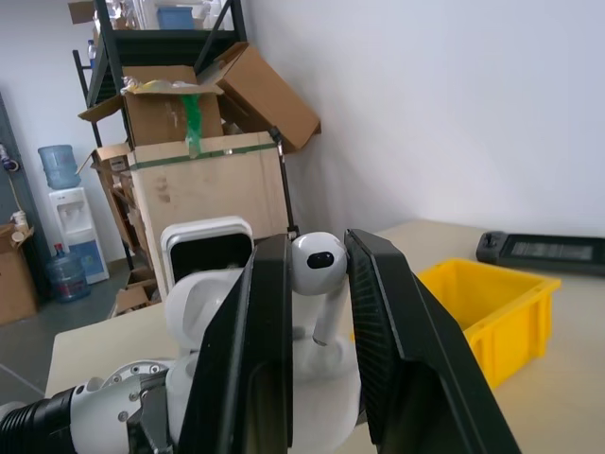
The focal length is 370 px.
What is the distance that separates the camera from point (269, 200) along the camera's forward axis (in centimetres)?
115.6

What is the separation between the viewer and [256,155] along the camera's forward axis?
1096mm

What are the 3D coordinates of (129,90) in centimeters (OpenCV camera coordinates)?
(-40.8, -33.4, 90.6)

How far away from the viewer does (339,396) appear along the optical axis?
0.343 feet

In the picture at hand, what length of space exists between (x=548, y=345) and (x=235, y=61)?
96.0 centimetres

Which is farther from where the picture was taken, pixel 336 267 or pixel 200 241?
pixel 200 241

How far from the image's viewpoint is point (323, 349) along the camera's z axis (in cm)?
10.6

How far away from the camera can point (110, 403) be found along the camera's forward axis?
0.236 m

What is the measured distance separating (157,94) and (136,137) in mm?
122

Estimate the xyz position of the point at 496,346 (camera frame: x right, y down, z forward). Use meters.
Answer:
(0.174, 0.104, 0.322)

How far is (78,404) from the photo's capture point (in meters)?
0.238

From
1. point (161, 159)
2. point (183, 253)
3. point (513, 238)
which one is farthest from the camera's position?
point (161, 159)

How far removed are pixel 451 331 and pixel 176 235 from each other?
163 mm

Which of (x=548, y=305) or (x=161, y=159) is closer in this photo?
(x=548, y=305)

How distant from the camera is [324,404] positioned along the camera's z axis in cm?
10.3

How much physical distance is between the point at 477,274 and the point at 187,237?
0.373 metres

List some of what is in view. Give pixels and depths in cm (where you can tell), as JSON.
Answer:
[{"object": "water dispenser", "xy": [66, 212]}, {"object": "earbud", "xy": [317, 262], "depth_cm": 9.3}]

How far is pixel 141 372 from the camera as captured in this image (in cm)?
25.3
